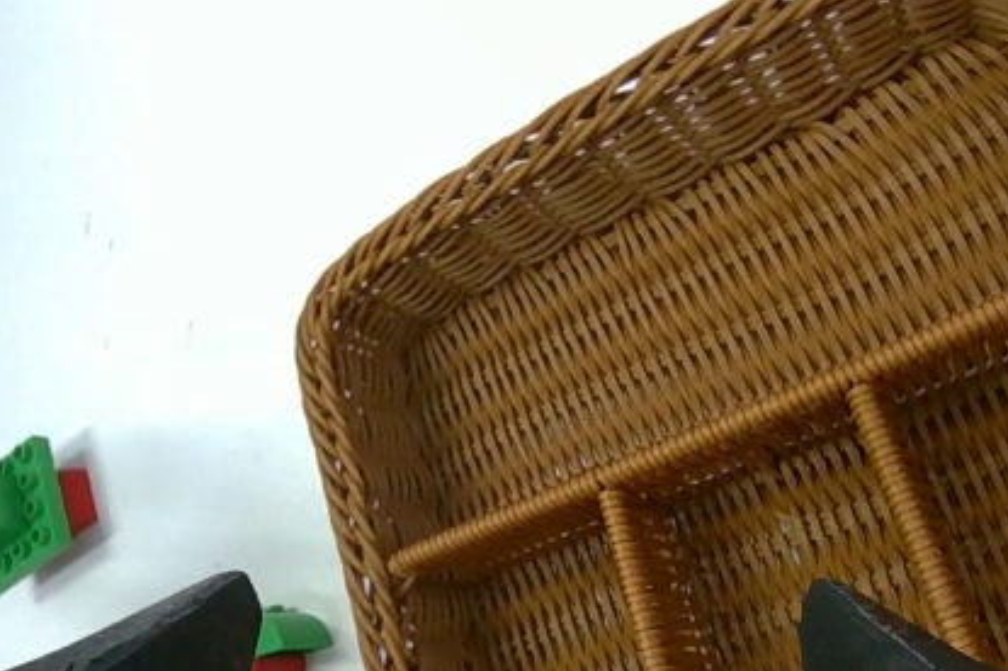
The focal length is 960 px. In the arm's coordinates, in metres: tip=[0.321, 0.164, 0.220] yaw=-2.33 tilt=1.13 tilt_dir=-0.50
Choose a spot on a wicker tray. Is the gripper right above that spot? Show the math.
Wicker tray: at (892, 290)
Spot straight below the gripper: (829, 633)
Gap right in the picture ≈ 0.028 m
Gap up in the picture ≈ 0.115 m
Picture right, in the arm's axes = (cos(yaw), sin(yaw)) = (cos(-2.33), sin(-2.33)) = (-0.688, -0.725)
Picture up, in the arm's axes = (-sin(yaw), cos(yaw)) = (0.725, -0.688)
Move = gap right * picture right + gap up * picture up = 0.028 * (-0.688, -0.725) + 0.115 * (0.725, -0.688) = (0.064, -0.099) m
Goal = tip + move = (0.321, 0.164) + (0.064, -0.099) = (0.385, 0.065) m
Length of the move = sqrt(0.064^2 + (-0.099)^2) = 0.118 m
Lined up (within 0.02 m)? 0.118 >= 0.02, so no
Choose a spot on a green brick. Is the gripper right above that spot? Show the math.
Green brick: at (8, 521)
Spot straight below the gripper: (829, 633)
Gap right in the picture ≈ -0.395 m
Gap up in the picture ≈ 0.061 m
Picture right, in the arm's axes = (cos(yaw), sin(yaw)) = (cos(-2.33), sin(-2.33)) = (-0.688, -0.725)
Picture up, in the arm's axes = (-sin(yaw), cos(yaw)) = (0.725, -0.688)
Move = gap right * picture right + gap up * picture up = -0.395 * (-0.688, -0.725) + 0.061 * (0.725, -0.688) = (0.316, 0.244) m
Goal = tip + move = (0.321, 0.164) + (0.316, 0.244) = (0.637, 0.408) m
Length of the move = sqrt(0.316^2 + 0.244^2) = 0.399 m
Lined up (within 0.02 m)? 0.399 >= 0.02, so no
